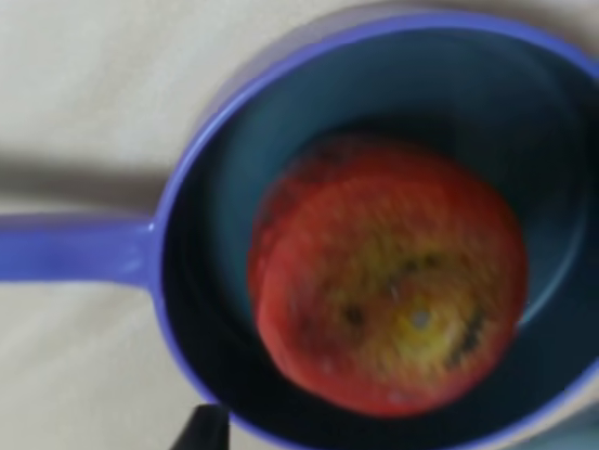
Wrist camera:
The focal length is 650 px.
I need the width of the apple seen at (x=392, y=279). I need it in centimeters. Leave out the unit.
6.9
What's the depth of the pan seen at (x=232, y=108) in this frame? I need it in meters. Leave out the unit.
0.156
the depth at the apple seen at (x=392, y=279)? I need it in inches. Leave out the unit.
5.9
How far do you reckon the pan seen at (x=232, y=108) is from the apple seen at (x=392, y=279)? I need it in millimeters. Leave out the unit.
55
